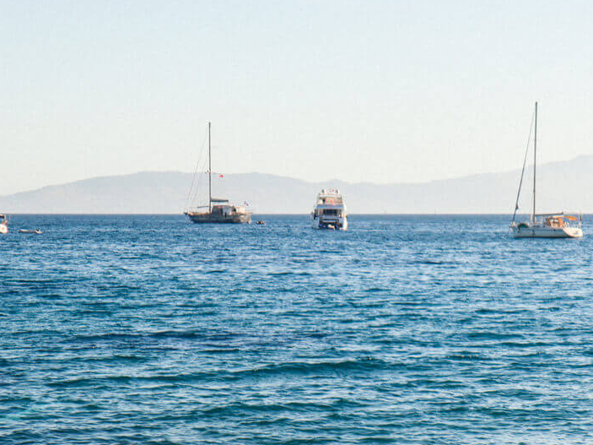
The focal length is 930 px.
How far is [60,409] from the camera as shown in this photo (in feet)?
61.7

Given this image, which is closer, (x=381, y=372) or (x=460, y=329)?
(x=381, y=372)

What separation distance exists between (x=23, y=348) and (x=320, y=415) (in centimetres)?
1236

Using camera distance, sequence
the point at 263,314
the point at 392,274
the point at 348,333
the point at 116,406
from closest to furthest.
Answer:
the point at 116,406 → the point at 348,333 → the point at 263,314 → the point at 392,274

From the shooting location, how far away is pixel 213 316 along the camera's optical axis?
3576 cm

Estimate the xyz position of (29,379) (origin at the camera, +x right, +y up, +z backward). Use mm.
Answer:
(-6279, -3739, -22263)

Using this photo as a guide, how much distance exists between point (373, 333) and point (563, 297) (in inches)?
655

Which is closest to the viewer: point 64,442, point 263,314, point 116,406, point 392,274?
point 64,442

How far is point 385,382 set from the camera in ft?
71.9

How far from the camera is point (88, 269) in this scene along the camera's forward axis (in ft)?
211

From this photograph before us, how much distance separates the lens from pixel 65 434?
1654 centimetres

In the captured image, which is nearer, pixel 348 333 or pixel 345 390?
pixel 345 390

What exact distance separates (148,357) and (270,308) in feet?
44.0

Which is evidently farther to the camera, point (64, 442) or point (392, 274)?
point (392, 274)

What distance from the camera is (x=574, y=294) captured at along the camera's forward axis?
150 feet

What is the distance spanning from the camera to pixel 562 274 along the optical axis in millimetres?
60475

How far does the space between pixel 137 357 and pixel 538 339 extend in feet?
42.3

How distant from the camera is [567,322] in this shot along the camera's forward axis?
3391cm

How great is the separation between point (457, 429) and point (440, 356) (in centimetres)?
923

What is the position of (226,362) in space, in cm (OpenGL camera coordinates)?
(-184, -373, -2460)

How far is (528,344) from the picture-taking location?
93.0 feet

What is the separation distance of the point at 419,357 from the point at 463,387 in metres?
4.55

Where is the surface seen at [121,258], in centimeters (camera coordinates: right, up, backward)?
(-1459, -315, -7904)
